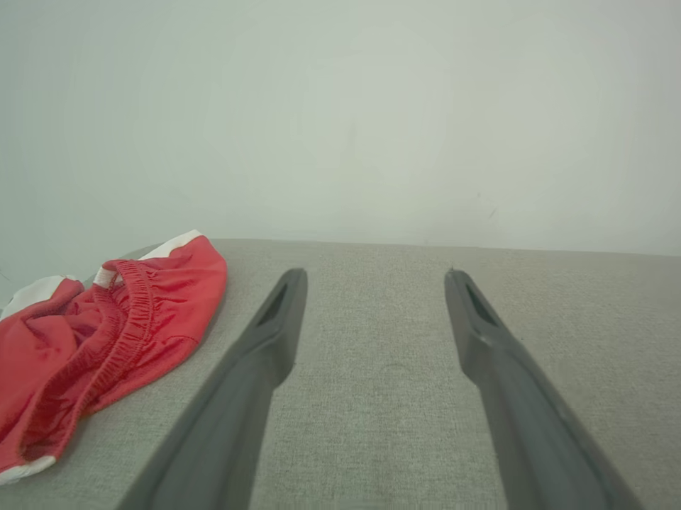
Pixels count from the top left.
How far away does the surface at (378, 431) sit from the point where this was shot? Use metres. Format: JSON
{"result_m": 0.220}
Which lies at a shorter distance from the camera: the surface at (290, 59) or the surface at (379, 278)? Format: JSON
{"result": "surface at (379, 278)"}
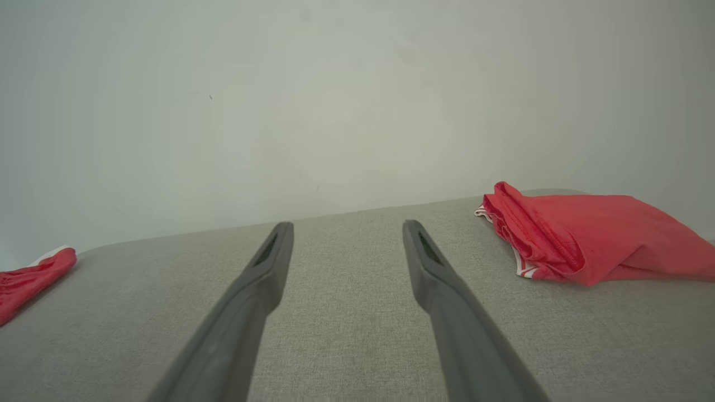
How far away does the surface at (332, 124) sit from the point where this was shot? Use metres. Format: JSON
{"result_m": 0.598}
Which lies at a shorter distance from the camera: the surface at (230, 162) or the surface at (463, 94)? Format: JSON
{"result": "surface at (463, 94)"}
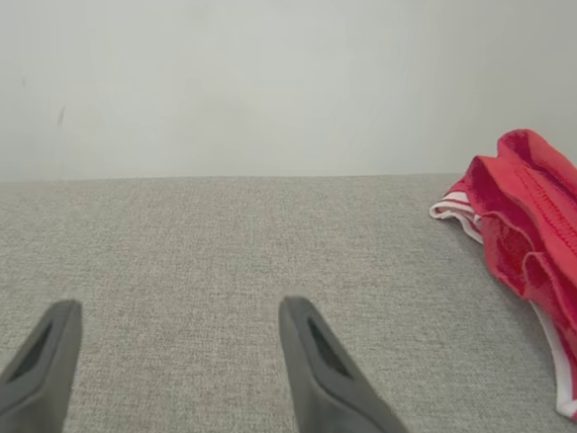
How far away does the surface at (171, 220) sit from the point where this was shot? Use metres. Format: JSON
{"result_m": 0.275}
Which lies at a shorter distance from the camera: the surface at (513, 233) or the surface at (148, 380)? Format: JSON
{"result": "surface at (148, 380)"}
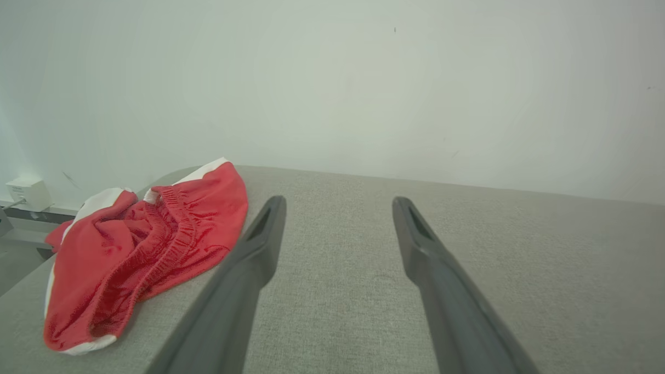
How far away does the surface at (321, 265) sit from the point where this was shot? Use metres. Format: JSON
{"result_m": 0.266}
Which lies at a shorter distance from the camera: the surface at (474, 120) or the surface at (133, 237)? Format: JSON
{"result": "surface at (133, 237)"}
